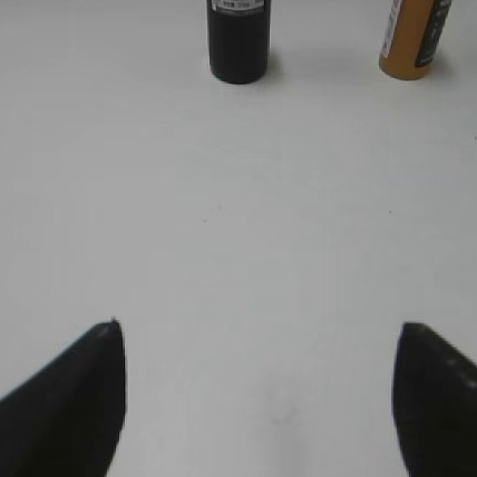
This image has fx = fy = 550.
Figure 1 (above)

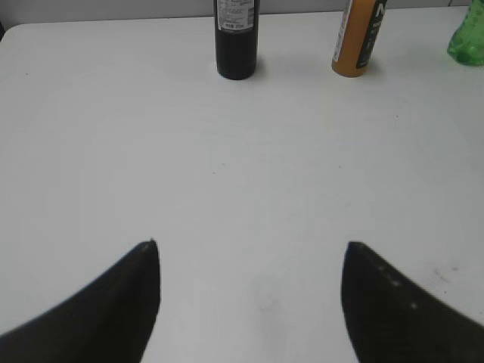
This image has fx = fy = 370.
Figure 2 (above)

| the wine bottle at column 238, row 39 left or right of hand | Left |
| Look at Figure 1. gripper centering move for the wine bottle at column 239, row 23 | Left: 1.5 cm, up: 6.4 cm |
